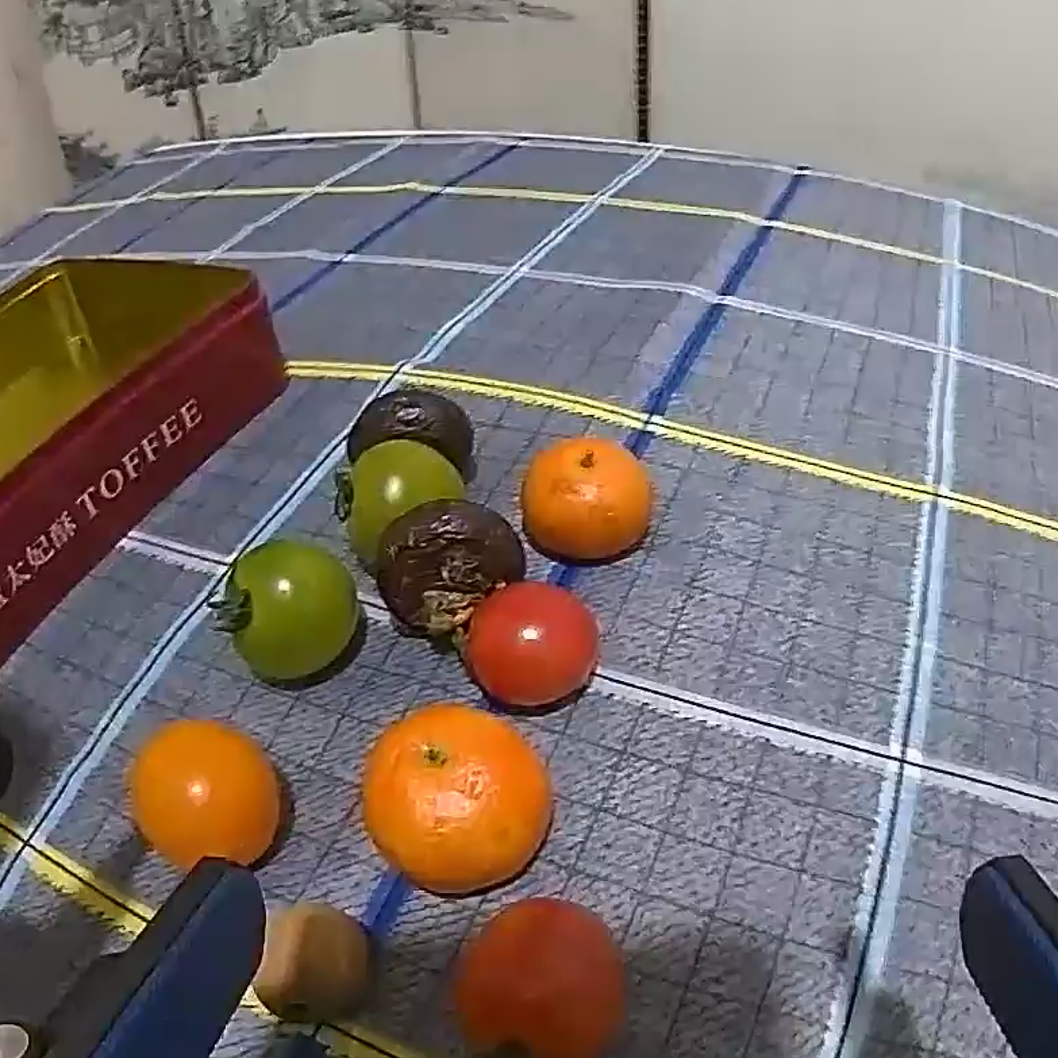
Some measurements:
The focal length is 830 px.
Prompt: width check, the tomato located at [533, 634] vs 0.018 m: is it wider
Write 1 for yes and 0 for no.
Response: 1

Prompt: Depth of the tomato located at [533, 634] from the viewer? Measure in metres.
Response: 0.195 m.

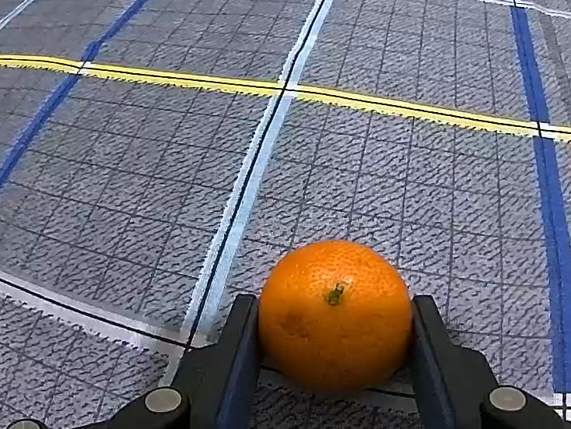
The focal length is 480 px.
Prompt: width check, the smooth orange fruit located at [333, 309] vs 0.05 m: is it wider
Write 1 for yes and 0 for no.
Response: 0

Prompt: Depth of the smooth orange fruit located at [333, 309] from the viewer? Measure in metres.
Response: 0.103 m.

